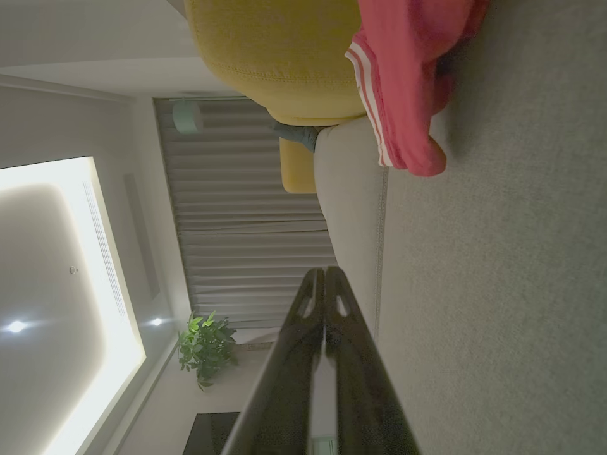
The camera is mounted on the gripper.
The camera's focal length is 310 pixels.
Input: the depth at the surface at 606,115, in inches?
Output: About 4.3in
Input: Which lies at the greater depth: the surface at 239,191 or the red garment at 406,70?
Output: The surface at 239,191
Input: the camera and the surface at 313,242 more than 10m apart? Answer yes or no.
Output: No
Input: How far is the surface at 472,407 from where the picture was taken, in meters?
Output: About 0.191m
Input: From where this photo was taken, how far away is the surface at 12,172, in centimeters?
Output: About 210.5cm
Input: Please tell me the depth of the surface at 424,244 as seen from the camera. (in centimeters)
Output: About 26.4cm
